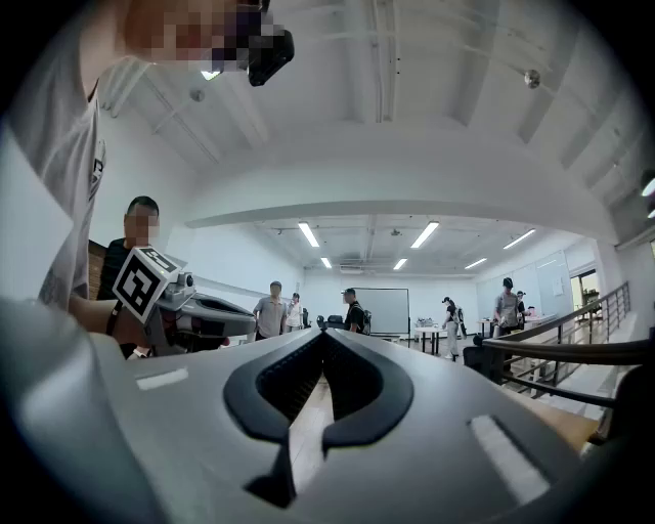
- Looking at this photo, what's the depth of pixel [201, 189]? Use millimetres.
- about 1884mm
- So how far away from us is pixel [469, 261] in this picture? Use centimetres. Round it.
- about 525cm
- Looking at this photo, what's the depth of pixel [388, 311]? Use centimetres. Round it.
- about 297cm
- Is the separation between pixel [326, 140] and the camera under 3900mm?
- yes
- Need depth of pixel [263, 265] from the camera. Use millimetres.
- about 4429mm
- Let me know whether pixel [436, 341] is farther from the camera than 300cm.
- yes
